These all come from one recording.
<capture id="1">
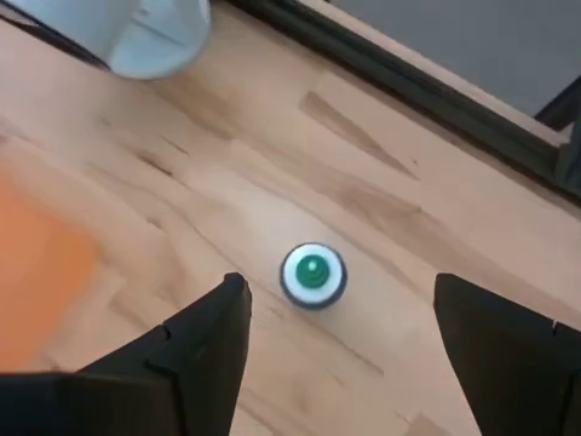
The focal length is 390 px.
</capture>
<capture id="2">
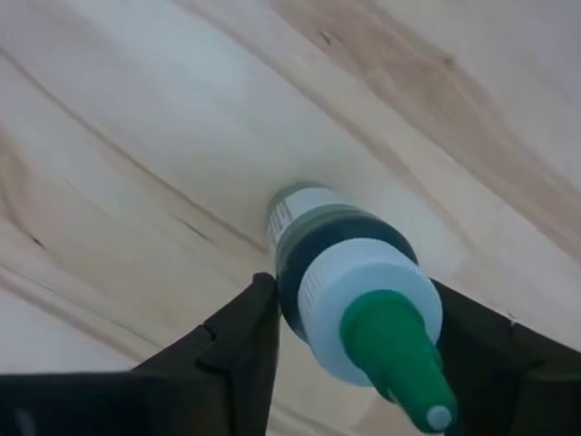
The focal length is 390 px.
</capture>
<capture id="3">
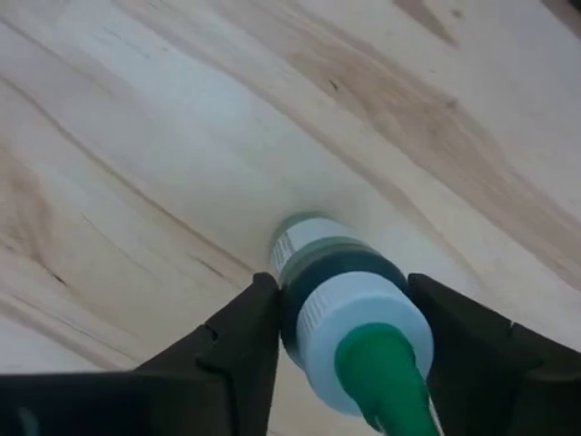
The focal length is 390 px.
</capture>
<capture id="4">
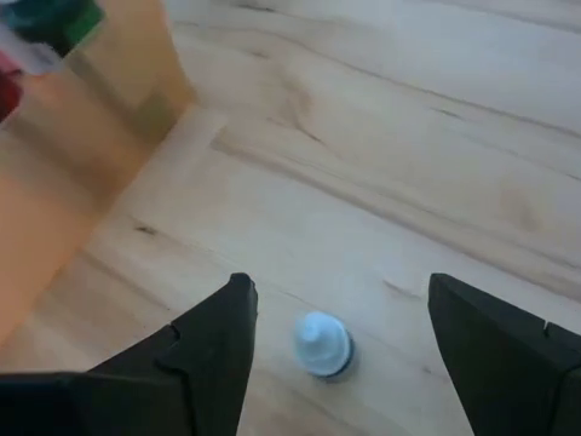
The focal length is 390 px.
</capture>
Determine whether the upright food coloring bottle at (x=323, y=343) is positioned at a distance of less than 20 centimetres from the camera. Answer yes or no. Yes
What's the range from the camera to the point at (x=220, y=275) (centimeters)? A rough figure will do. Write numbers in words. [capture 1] Twenty-eight centimetres
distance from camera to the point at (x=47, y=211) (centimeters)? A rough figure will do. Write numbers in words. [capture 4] Seventeen centimetres
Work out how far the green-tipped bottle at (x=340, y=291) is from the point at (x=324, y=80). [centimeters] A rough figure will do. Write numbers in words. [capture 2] Eleven centimetres
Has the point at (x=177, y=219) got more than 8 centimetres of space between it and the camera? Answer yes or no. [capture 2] Yes
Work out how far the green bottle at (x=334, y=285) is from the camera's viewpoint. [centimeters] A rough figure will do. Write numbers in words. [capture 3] Nine centimetres
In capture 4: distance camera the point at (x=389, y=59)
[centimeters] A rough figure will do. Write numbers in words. Twenty centimetres
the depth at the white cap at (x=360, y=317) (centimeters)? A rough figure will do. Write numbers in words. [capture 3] Eight centimetres
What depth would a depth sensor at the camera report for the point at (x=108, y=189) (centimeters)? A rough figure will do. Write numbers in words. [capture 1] Thirty centimetres
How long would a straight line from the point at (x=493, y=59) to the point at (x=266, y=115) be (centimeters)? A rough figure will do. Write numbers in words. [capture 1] Eighty-five centimetres
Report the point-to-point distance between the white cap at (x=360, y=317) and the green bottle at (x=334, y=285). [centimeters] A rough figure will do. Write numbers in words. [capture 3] One centimetre
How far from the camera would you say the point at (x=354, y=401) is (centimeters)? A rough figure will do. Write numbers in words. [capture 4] Fourteen centimetres
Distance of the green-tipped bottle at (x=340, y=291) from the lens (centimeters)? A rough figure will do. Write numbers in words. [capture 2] Seven centimetres
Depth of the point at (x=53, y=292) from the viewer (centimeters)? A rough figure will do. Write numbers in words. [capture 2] Sixteen centimetres
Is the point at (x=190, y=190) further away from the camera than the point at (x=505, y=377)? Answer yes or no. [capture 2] Yes
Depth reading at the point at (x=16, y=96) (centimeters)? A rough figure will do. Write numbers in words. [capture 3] Fifteen centimetres
